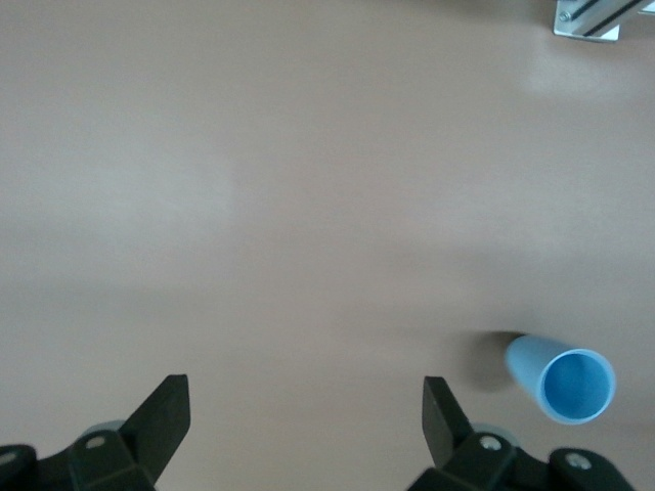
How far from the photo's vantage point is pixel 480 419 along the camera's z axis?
51.0 cm

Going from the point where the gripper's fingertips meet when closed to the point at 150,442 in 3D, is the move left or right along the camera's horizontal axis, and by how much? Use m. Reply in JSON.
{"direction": "left", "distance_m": 0.045}

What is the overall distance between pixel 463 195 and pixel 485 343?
189 mm

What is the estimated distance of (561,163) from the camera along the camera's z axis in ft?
1.612

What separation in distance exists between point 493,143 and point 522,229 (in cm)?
11.3

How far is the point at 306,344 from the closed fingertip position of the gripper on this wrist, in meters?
0.338

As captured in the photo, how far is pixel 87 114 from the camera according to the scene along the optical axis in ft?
1.548

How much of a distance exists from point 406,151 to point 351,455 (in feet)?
1.284

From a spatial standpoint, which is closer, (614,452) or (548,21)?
(548,21)

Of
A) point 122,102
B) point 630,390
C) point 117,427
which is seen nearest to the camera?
point 117,427

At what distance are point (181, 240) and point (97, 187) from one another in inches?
4.70

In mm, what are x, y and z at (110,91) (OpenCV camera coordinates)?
(-264, -190, 471)

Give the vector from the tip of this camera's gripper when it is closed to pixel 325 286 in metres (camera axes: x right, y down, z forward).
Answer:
(0.004, -0.016, 0.329)

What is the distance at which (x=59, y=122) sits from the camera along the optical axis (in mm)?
471

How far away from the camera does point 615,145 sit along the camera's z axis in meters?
0.491

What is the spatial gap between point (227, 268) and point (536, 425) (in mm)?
446

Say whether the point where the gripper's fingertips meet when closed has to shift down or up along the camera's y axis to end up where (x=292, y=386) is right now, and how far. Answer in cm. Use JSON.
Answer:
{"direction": "down", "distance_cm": 11.0}

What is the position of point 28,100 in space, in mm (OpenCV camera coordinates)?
(-361, -178, 469)

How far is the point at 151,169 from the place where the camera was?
0.478 m

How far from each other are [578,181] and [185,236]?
0.493 metres

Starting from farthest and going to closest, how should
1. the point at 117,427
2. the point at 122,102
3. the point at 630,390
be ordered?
the point at 630,390
the point at 122,102
the point at 117,427

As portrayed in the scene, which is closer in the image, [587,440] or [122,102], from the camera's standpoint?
[122,102]

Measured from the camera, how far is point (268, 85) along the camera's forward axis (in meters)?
0.476

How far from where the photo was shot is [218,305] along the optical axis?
491mm

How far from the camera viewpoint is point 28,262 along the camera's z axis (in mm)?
480

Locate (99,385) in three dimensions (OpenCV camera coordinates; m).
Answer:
(-0.289, 0.169, 0.493)

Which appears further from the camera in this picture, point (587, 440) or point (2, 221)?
point (587, 440)
